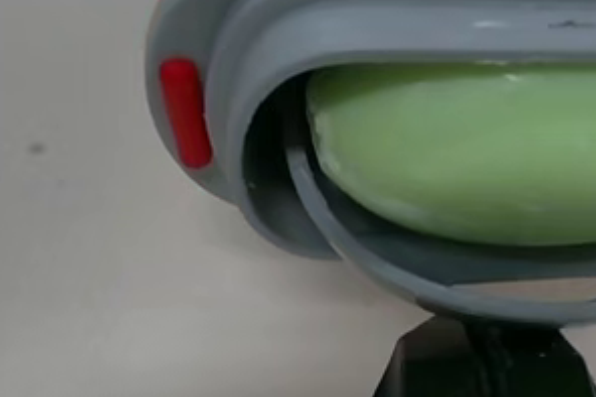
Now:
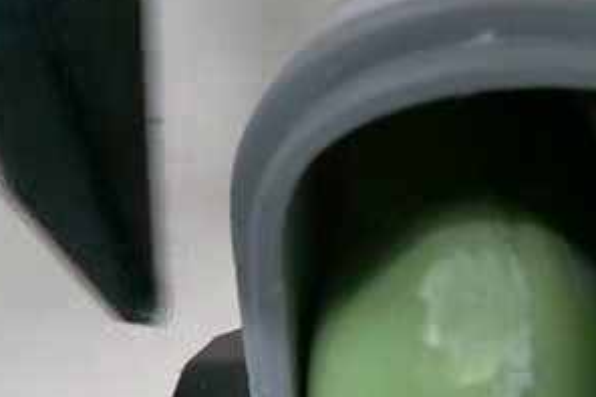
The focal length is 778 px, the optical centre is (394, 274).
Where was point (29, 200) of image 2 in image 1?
moved
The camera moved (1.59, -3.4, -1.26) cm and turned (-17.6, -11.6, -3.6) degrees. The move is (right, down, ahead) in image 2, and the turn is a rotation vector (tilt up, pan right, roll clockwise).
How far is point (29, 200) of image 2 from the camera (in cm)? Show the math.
Match in image 1: it moved, so can't triangulate
Depth by eye ≈ 6.4 cm
